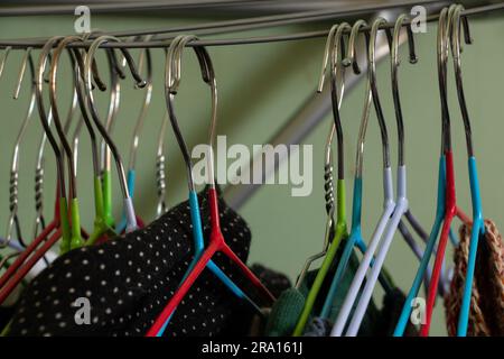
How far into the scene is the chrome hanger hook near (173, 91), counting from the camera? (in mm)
602 mm
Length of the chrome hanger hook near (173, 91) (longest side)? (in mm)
94 mm
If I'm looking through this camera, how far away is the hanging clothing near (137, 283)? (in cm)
57.9 cm
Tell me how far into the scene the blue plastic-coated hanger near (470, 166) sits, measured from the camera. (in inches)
24.4 in
